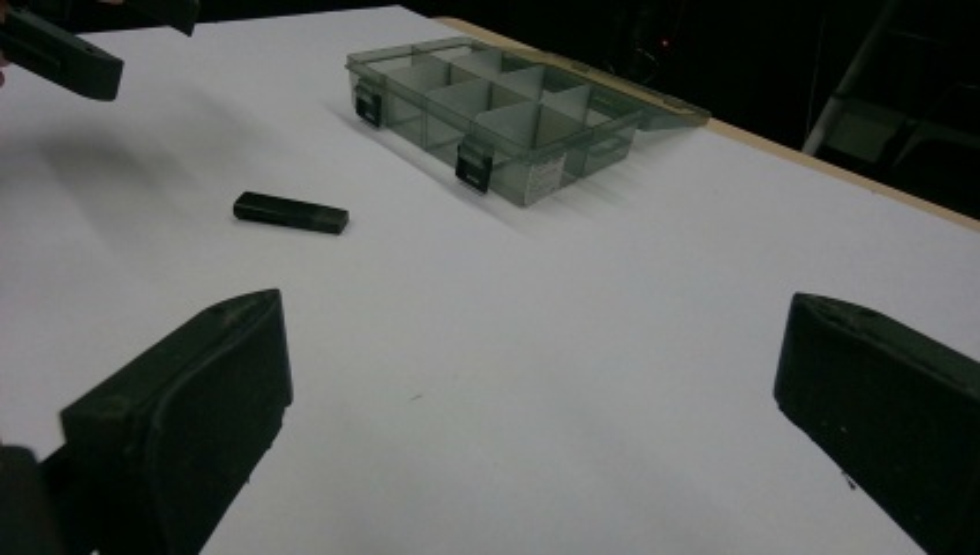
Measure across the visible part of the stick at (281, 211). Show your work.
True span ≈ 6.4 cm
Opposite edges: (234, 204), (348, 222)
Apparent span = √((348 - 234)² + (222 - 204)²) = 115 px
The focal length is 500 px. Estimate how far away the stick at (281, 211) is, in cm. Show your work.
Distance from the camera = focal length · true span / apparent span = 500 · 6.4 / 115 = 27.8 cm
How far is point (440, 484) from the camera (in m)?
0.177
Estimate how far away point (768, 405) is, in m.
0.219
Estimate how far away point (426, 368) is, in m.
0.215
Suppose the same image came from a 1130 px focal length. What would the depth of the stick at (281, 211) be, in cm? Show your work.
Distance from the camera = focal length · true span / apparent span = 1130 · 6.4 / 115 = 62.9 cm
